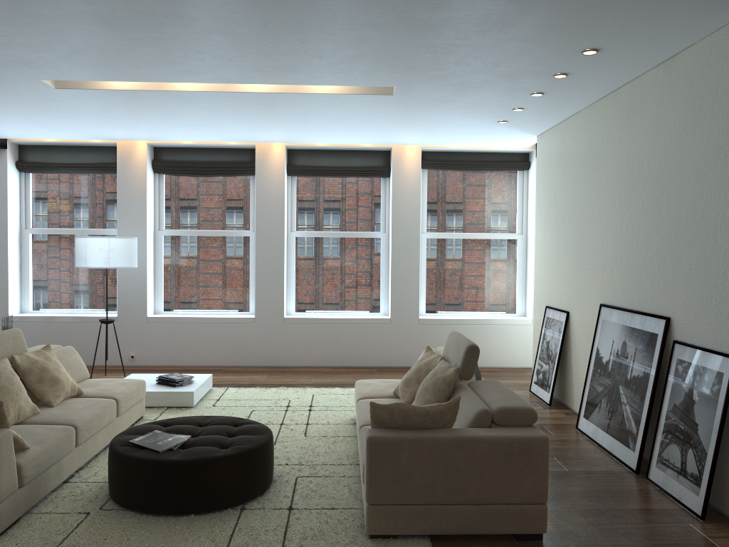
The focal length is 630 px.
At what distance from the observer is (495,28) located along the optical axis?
13.1ft

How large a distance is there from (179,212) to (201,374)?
278 cm

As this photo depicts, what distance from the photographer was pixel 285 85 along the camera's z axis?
5.66 metres

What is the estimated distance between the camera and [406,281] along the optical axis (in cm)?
862

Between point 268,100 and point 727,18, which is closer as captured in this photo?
point 727,18

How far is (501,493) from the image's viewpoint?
3432mm

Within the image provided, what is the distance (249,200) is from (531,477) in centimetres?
636

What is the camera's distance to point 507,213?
29.6 ft

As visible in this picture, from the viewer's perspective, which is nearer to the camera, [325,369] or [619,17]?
[619,17]

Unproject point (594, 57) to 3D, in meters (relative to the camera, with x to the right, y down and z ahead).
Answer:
(1.66, -1.56, 4.55)

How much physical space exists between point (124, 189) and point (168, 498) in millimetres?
5735

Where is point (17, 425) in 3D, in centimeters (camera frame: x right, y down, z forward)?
(-234, 102, 426)

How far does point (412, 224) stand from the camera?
8.60 m

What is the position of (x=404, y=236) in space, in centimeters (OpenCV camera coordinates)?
(54, -50, 860)

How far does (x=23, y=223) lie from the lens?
8731 millimetres

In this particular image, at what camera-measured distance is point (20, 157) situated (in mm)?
8661

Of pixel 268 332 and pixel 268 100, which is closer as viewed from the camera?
pixel 268 100

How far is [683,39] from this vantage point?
4150mm

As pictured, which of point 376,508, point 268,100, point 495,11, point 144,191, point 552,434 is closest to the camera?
point 376,508

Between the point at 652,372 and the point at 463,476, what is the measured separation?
198 centimetres

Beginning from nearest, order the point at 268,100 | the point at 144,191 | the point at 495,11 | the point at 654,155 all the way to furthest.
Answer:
the point at 495,11 < the point at 654,155 < the point at 268,100 < the point at 144,191

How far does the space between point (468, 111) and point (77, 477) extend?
471 centimetres

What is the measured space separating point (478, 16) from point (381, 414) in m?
2.41
